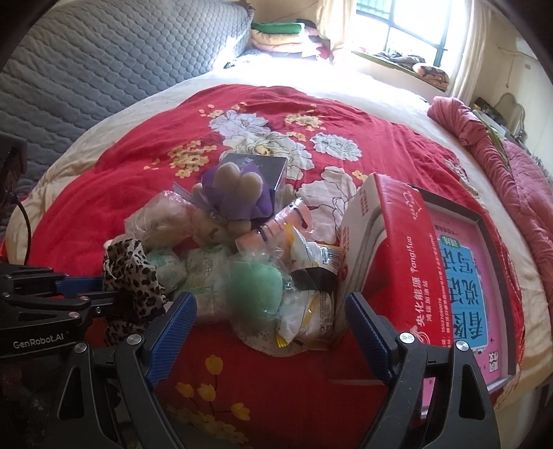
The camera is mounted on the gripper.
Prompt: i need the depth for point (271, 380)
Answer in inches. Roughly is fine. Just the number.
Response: 6

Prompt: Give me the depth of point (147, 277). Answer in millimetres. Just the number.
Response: 128

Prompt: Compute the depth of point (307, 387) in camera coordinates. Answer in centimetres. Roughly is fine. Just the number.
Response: 15

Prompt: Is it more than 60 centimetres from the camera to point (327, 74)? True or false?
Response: True.

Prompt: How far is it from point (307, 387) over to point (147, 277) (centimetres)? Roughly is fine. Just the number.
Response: 15

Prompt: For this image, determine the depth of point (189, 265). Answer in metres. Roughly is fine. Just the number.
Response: 0.19

